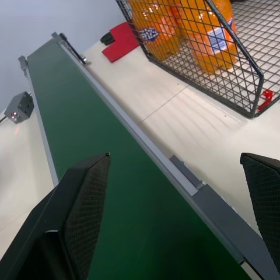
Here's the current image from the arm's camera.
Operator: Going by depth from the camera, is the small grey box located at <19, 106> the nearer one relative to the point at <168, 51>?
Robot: no
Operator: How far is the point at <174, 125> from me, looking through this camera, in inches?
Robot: 12.0 inches or so.
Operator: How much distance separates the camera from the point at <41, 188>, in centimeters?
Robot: Its depth is about 36.3 centimeters.
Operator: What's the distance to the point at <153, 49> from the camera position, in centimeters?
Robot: About 39.3 centimeters from the camera.
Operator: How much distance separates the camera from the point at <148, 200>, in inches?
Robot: It's roughly 6.4 inches from the lens.
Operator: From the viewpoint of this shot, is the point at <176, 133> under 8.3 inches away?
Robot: no
